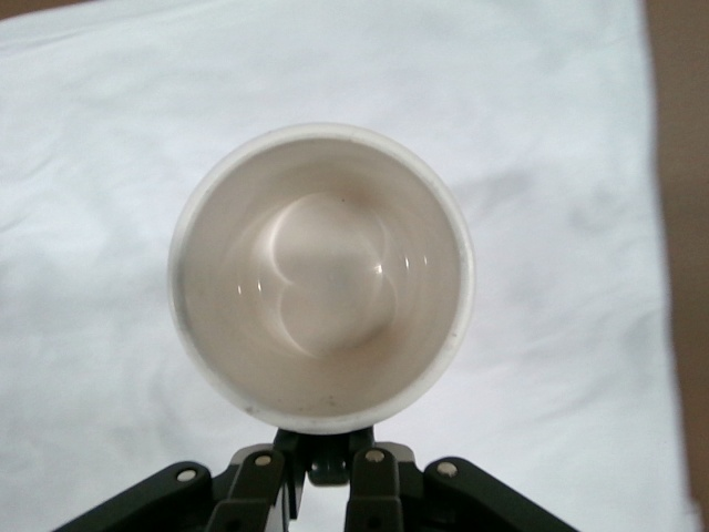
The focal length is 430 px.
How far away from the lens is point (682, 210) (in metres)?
0.28

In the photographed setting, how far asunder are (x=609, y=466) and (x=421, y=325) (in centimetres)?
22.8

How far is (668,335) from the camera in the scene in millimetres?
287

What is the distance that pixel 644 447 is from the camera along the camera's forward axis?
29.3 centimetres

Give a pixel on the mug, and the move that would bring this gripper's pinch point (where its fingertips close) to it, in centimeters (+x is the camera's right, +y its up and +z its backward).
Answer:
(320, 277), offset (-0.6, 5.5, -3.4)

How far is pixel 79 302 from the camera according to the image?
310 mm

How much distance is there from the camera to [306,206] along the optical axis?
0.19 m

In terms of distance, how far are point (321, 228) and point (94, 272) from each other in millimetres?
208

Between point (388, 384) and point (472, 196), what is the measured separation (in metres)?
0.18

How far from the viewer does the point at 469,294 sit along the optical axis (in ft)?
0.44

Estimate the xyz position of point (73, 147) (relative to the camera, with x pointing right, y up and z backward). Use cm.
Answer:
(-20.0, 8.5, -30.0)

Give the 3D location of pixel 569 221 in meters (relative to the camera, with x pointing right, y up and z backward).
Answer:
(0.142, 0.031, -0.285)

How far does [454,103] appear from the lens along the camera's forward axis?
280 millimetres

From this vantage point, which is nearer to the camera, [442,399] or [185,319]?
[185,319]

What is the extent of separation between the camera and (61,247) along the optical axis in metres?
0.31

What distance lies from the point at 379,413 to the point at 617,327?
0.23 metres

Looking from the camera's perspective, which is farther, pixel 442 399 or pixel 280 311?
pixel 442 399

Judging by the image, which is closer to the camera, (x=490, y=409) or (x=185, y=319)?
(x=185, y=319)
